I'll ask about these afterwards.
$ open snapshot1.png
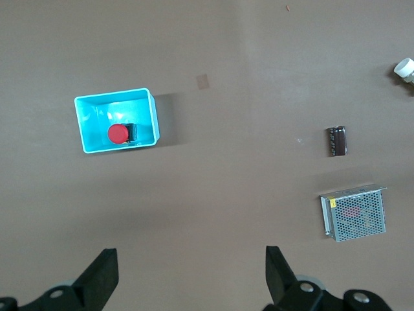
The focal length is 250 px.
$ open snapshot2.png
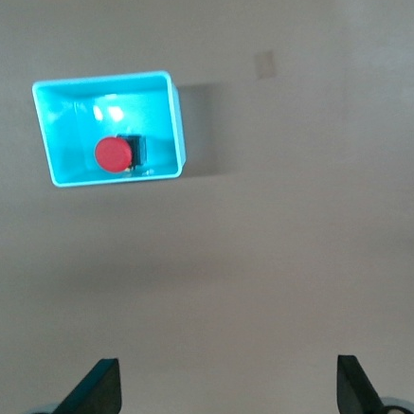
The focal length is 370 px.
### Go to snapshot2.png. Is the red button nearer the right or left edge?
left

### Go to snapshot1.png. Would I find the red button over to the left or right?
left

